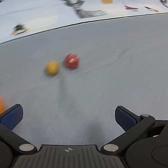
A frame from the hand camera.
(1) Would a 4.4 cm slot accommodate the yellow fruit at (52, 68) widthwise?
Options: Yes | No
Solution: Yes
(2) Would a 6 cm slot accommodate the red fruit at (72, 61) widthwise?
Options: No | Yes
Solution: Yes
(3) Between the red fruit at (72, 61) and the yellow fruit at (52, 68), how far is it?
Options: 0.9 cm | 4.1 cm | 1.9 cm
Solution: 4.1 cm
